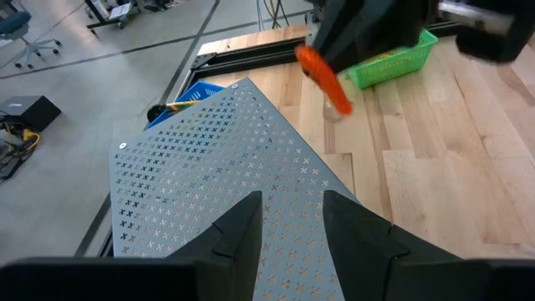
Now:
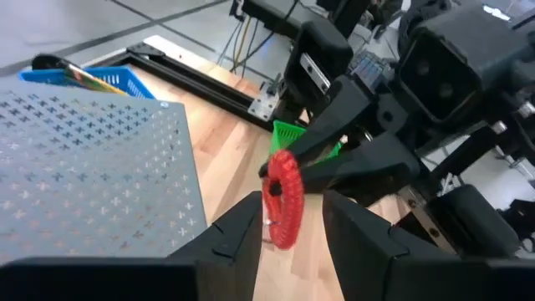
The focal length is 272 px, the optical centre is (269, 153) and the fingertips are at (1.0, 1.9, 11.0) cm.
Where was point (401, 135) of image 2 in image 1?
out of view
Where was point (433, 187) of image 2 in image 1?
out of view
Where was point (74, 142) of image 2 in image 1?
[201, 152]
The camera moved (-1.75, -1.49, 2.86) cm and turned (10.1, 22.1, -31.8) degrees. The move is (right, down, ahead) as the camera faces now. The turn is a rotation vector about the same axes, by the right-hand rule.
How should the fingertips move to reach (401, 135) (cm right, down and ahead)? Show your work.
Match in image 1: out of view, so can't triangulate
Estimated depth ≈ 15.7 cm
Right of the camera = (x - centre x) × depth / focal length = (401 - 269) × 15.7 / 272 = 7.6 cm
Down from the camera = (y - centre y) × depth / focal length = (135 - 153) × 15.7 / 272 = -1.0 cm
From the fingertips = (right, down, depth) - fingertips = (7.6, -1.0, 15.7) - (1.0, 1.9, 11.0) = (6.6, -2.9, 4.7) cm
Would closing now pinch that exact spot? no
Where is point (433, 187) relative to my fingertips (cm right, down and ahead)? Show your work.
Match in image 1: out of view, so can't triangulate
Estimated depth ≈ 15.9 cm
Right of the camera = (x - centre x) × depth / focal length = (433 - 269) × 15.9 / 272 = 9.6 cm
Down from the camera = (y - centre y) × depth / focal length = (187 - 153) × 15.9 / 272 = 2.0 cm
From the fingertips = (right, down, depth) - fingertips = (9.6, 2.0, 15.9) - (1.0, 1.9, 11.0) = (8.6, 0.1, 4.9) cm
Would closing now pinch that exact spot? no
